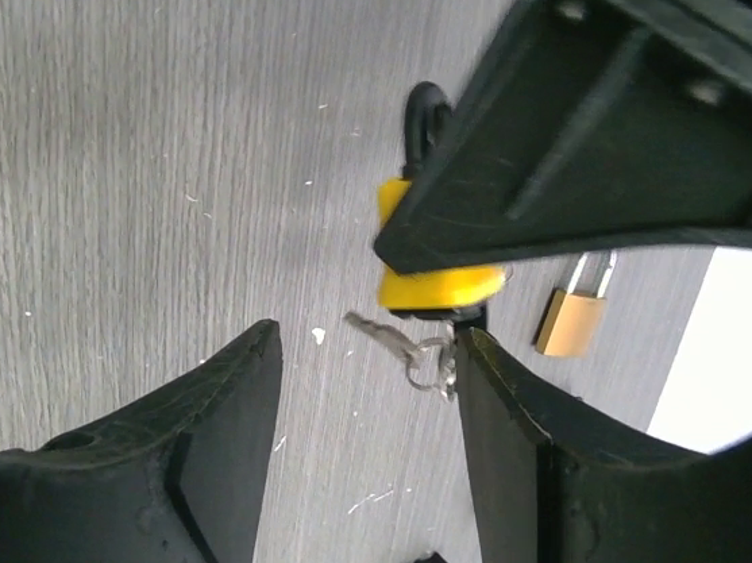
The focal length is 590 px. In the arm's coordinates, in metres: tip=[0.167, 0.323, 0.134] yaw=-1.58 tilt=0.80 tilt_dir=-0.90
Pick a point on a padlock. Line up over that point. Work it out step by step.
Padlock: at (577, 303)
Going straight down, the gripper lands at: (183, 216)
Error right in the image ~ 0.286 m
Error up in the image ~ -0.123 m
Image right, in the arm's axes = (cos(yaw), sin(yaw)) = (cos(-1.58), sin(-1.58)) = (-0.009, -1.000)
Image up, in the arm's axes = (-sin(yaw), cos(yaw)) = (1.000, -0.009)
Move = error right * image right + error up * image up = 0.286 * (-0.009, -1.000) + (-0.123) * (1.000, -0.009) = (-0.126, -0.285) m
Target = tip + move = (0.167, 0.323) + (-0.126, -0.285) = (0.041, 0.038) m
Distance to move = sqrt((-0.126)**2 + (-0.285)**2) = 0.312 m
Lined up before the move (within 0.02 m)? 0.312 >= 0.02, so no
